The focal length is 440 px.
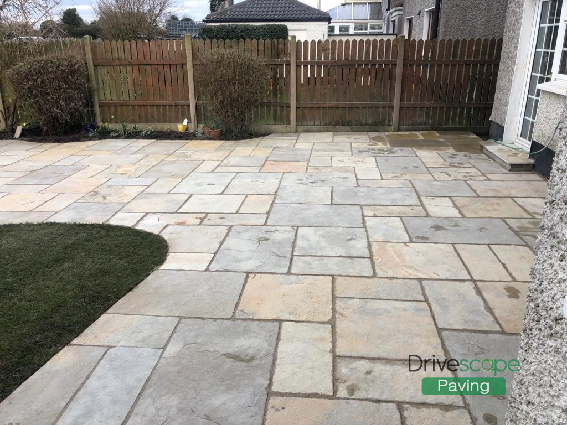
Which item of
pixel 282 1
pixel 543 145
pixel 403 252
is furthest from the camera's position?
pixel 282 1

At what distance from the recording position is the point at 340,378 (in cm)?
215

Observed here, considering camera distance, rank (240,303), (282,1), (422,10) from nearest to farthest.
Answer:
(240,303), (422,10), (282,1)

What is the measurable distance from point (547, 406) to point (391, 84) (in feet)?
24.6

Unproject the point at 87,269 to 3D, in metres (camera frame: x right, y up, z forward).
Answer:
(-1.42, -0.41, 3.22)

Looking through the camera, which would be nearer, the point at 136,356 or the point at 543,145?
the point at 136,356

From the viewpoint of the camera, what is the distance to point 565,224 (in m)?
1.07

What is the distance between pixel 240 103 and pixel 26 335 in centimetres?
575

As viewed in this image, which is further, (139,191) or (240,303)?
(139,191)

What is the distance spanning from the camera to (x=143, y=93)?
27.8ft

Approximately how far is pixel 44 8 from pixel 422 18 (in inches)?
391

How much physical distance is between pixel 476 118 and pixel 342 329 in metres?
6.78

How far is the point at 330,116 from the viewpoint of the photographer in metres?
8.29

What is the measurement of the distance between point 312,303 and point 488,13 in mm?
7939

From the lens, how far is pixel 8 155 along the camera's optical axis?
697 centimetres

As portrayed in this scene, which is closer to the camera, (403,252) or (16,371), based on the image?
(16,371)

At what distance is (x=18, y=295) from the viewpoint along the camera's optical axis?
2.88m

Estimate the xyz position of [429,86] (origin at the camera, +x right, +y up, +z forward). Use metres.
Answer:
(2.61, 2.26, 7.94)

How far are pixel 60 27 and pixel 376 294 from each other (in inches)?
349

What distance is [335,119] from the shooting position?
8.29 metres

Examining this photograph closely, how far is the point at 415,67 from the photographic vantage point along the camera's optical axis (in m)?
7.88

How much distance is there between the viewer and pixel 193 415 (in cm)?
194

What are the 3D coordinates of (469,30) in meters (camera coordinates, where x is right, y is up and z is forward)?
(3.85, 3.76, 9.20)
